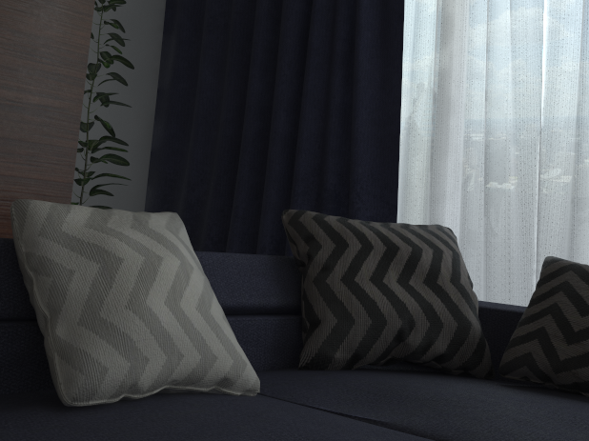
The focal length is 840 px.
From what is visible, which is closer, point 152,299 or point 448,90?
point 152,299

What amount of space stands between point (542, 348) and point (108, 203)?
2.70 metres

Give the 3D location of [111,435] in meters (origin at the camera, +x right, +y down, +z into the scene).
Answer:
(-0.30, 0.34, 1.42)

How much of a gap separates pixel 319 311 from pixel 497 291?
1.14 meters

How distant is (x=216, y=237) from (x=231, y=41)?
0.99 metres

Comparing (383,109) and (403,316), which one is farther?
(383,109)

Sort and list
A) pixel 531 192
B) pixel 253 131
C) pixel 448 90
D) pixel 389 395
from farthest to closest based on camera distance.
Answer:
pixel 253 131 > pixel 448 90 > pixel 531 192 > pixel 389 395

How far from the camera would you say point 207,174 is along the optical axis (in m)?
4.28

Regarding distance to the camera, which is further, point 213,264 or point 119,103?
point 119,103

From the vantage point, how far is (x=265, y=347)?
232 cm

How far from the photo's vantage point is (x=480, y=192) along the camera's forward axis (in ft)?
11.0

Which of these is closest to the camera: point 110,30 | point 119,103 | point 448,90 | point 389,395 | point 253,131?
point 389,395

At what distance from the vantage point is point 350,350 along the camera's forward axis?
7.60 feet

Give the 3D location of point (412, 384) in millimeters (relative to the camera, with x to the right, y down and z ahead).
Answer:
(279, 384, 2084)

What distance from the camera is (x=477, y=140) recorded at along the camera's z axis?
3.37 metres

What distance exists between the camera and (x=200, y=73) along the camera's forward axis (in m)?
4.31

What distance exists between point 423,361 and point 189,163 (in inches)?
87.4

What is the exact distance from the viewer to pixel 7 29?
2.76m

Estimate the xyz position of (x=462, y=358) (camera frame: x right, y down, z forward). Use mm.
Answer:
(469, 380, 2441)

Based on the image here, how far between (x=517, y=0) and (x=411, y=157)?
0.77 meters

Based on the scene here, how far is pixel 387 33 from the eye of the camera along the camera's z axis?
3.60 metres

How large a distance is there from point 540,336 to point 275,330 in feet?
2.29

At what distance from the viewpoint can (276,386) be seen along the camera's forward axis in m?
2.07
